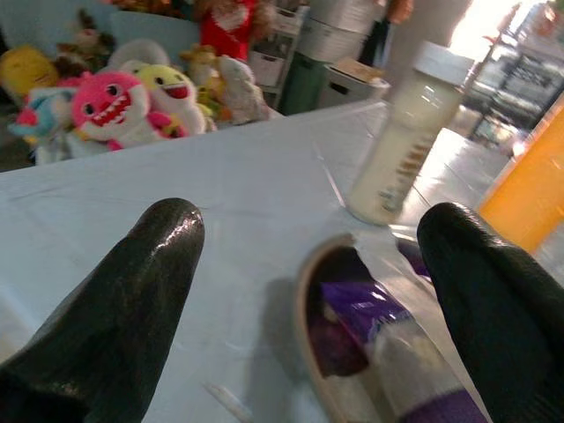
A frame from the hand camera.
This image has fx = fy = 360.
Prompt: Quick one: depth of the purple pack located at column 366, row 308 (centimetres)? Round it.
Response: 17 centimetres

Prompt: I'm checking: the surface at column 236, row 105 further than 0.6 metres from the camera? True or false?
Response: true

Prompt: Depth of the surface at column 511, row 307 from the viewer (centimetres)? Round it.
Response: 7 centimetres

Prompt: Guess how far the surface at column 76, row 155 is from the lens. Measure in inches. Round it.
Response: 28 inches

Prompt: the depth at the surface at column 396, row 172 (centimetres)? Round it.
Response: 27 centimetres

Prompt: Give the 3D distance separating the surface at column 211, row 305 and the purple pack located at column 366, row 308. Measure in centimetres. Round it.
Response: 7 centimetres

